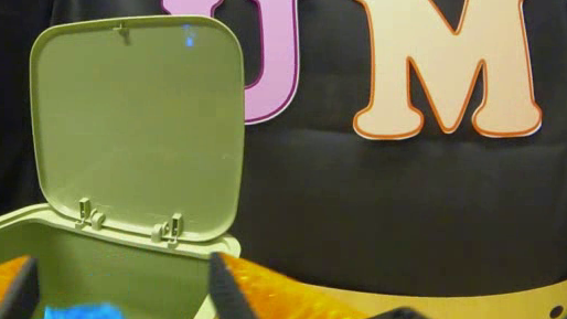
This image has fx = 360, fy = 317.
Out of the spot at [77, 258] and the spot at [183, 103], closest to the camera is the spot at [183, 103].
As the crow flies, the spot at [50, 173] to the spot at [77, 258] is 10.9 cm.
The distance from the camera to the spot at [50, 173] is 27.0 cm.
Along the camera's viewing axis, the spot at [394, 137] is 58.0 cm out.
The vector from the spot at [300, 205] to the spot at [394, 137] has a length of 21.1 cm.
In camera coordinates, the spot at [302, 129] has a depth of 61.3 cm.
